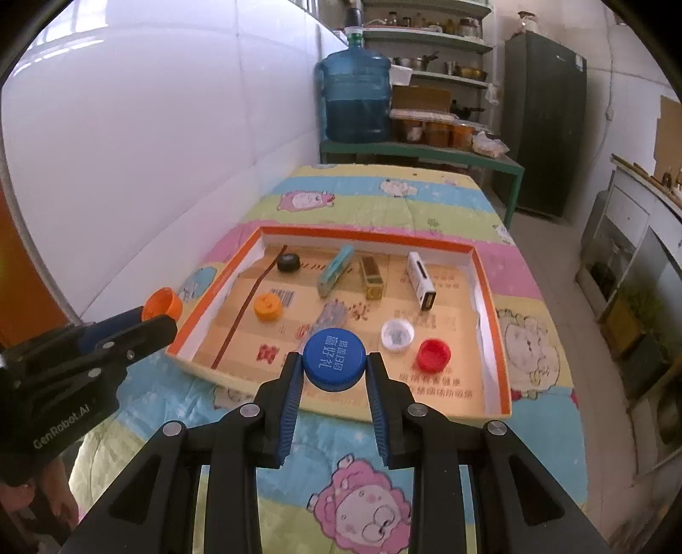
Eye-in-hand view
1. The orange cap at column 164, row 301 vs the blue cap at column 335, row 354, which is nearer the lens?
the blue cap
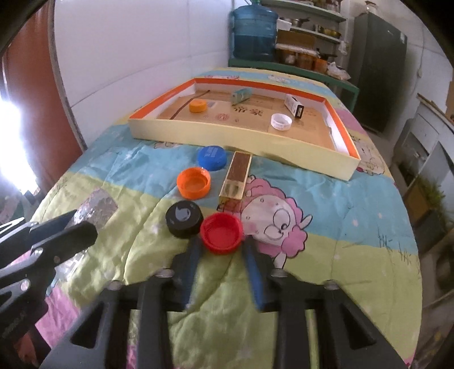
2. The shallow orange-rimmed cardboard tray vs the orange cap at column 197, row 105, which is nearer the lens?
the shallow orange-rimmed cardboard tray
